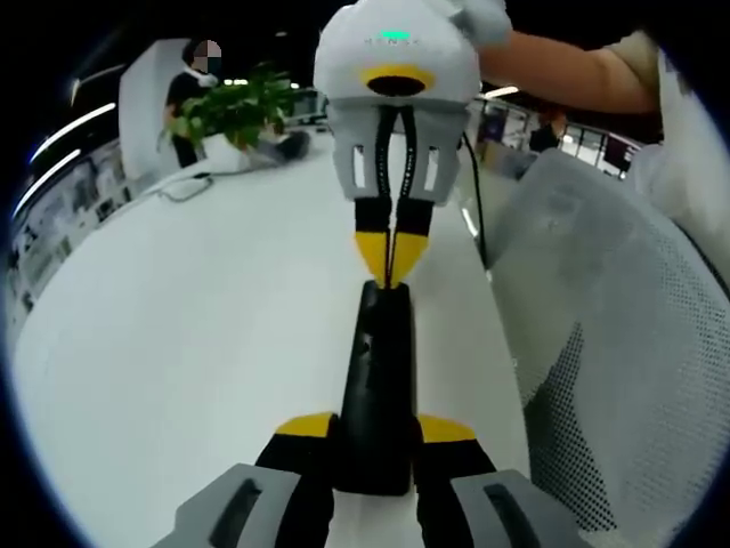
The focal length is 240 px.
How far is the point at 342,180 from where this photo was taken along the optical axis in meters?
0.14

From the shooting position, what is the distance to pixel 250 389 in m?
0.13

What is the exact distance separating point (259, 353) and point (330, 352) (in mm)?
51

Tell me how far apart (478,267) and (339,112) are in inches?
7.91

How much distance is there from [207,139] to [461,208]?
682 millimetres

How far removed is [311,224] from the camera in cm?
29.1

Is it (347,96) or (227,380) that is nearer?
(347,96)

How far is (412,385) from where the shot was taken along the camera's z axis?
0.468 ft

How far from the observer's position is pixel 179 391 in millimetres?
118

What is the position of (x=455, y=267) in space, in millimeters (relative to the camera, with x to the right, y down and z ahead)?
(81, -28, 239)

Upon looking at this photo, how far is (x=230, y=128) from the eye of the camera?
0.41m

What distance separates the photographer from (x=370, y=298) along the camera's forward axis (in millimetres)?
177

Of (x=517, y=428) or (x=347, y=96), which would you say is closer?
(x=347, y=96)

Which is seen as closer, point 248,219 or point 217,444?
point 217,444

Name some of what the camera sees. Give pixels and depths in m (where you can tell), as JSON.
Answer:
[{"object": "remote control", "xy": [376, 388], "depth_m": 0.127}, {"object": "mesh chair", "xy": [616, 343]}, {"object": "white table", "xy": [171, 343], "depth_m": 0.144}]

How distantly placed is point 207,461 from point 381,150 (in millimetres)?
216

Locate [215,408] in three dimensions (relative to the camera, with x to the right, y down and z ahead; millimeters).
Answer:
(-104, 73, 116)

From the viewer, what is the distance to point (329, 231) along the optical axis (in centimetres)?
27.8
